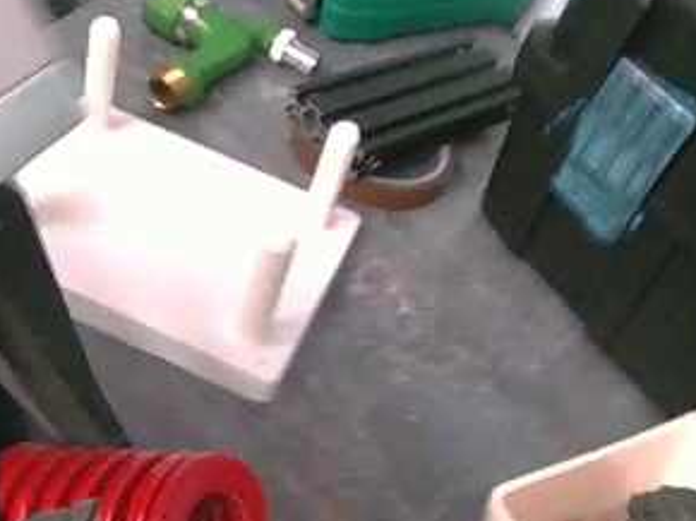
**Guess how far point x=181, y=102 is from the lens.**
49.9 cm

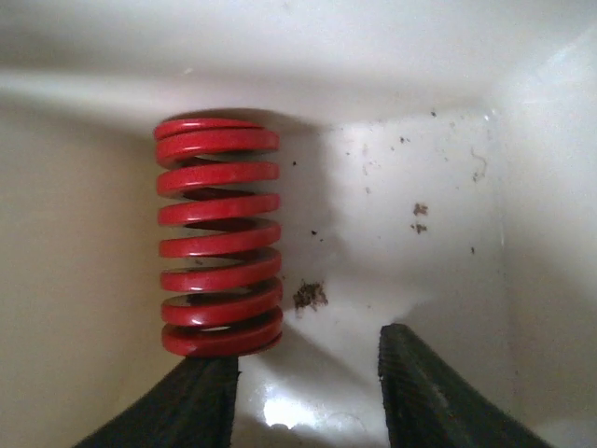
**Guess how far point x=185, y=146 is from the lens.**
7.5 cm

